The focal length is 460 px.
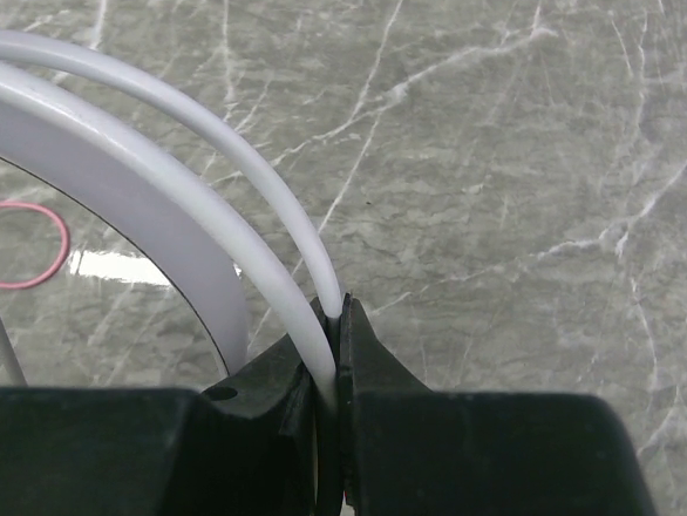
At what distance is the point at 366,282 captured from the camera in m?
0.354

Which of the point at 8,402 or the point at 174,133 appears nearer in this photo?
the point at 8,402

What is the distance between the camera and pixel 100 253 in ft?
1.178

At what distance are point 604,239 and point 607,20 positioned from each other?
0.201 meters

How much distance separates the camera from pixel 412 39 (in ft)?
1.292

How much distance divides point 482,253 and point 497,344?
0.069 meters

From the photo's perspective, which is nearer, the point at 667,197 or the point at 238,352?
the point at 238,352

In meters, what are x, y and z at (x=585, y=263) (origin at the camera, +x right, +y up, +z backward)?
(0.189, -0.004, -0.355)

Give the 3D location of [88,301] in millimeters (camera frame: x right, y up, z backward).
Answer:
(-194, -33, -352)

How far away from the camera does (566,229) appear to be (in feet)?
1.184

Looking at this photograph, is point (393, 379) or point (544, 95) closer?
point (393, 379)

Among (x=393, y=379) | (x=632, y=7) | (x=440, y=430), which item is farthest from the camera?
(x=632, y=7)

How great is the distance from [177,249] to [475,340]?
279 millimetres

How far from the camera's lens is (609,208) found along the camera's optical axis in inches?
14.33

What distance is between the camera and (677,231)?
1.181 ft

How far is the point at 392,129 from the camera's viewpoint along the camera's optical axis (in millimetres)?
378

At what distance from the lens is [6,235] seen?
363mm

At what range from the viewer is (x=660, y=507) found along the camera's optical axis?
0.322 m

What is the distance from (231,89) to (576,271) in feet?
1.036

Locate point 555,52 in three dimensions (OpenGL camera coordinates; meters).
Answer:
(0.184, 0.178, -0.391)

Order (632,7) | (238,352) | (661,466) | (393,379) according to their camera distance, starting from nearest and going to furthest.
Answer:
1. (393,379)
2. (238,352)
3. (661,466)
4. (632,7)

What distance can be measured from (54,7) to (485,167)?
0.398 metres

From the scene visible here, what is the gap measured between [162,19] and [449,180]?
0.937 feet
